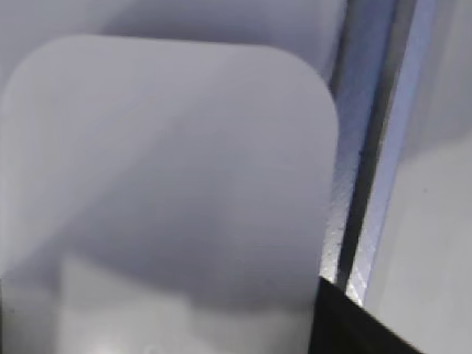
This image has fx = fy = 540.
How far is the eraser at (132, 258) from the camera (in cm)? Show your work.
Real span ≈ 5.9 cm
Endpoints: (7, 258), (319, 260)
Span in the image = sqrt((319 - 7)^2 + (260 - 258)^2) = 312 px
Distance = focal length * real span / span in the image = 540 * 5.9 / 312 = 10.2 cm
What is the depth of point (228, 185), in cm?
10.1
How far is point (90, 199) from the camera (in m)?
0.10
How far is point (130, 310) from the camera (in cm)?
10.5
